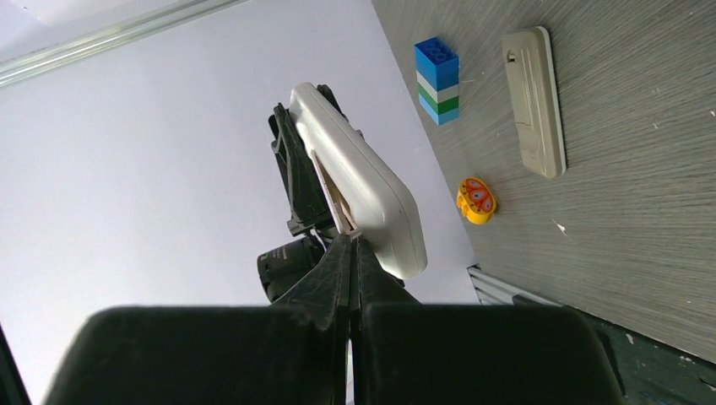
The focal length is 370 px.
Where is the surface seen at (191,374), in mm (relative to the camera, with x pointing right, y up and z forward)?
(-14, -14, 30)

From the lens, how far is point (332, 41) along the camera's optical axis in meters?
0.775

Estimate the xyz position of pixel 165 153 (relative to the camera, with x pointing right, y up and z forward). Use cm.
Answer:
(-39.9, 10.2, 74.6)

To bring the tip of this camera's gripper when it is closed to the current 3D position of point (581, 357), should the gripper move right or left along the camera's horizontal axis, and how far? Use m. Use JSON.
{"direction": "right", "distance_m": 0.022}

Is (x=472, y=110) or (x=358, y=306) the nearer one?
(x=358, y=306)

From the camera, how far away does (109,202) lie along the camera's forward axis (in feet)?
2.407

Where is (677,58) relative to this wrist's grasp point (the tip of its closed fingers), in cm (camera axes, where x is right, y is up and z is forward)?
(17.9, 9.7, 5.1)

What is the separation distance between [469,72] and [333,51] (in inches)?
16.49

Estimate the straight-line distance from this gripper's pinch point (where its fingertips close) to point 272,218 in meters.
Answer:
0.632

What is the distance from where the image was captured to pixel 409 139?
2.548 feet

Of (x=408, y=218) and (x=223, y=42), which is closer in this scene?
(x=408, y=218)

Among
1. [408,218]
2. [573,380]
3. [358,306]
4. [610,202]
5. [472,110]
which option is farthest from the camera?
[472,110]

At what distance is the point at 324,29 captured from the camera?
2.543 ft

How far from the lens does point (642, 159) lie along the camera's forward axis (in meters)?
0.249

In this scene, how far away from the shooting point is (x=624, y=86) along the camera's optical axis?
9.40 inches

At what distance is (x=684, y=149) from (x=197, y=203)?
0.749 metres

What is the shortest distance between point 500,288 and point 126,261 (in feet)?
2.369

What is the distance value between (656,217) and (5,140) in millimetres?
1040

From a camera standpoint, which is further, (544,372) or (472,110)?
(472,110)

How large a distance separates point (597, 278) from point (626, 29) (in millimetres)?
231

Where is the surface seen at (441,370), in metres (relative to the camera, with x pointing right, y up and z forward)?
(0.007, -0.014, 0.031)

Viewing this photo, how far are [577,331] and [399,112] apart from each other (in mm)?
775

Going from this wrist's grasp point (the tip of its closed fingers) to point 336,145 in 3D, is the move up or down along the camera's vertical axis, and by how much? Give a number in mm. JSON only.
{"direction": "up", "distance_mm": 42}

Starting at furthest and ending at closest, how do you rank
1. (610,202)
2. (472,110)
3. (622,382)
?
(472,110)
(622,382)
(610,202)

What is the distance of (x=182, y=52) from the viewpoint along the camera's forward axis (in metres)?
0.755

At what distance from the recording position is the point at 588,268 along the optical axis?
36.0cm

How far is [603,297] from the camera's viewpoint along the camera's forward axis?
1.162 feet
